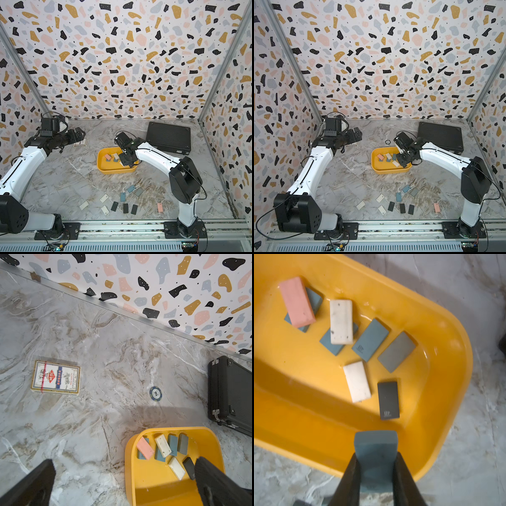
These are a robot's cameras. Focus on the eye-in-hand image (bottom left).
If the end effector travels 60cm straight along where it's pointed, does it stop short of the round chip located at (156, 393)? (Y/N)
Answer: N
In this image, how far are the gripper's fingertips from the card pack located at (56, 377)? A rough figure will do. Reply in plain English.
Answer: It measures 25cm.
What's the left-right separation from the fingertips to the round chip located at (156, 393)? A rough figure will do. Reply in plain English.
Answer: I'd say 9cm to the right.
